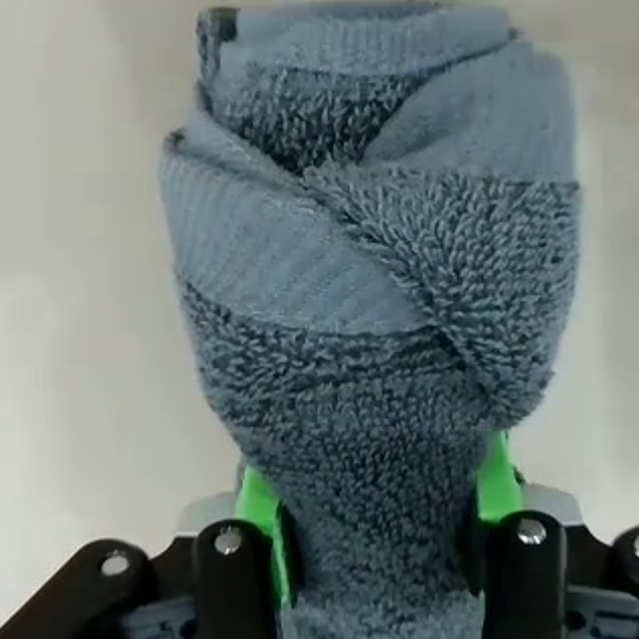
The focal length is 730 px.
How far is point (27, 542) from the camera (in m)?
0.246
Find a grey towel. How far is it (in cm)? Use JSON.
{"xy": [373, 191], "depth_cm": 9.6}
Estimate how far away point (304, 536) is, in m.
0.113
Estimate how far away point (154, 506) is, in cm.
24.3
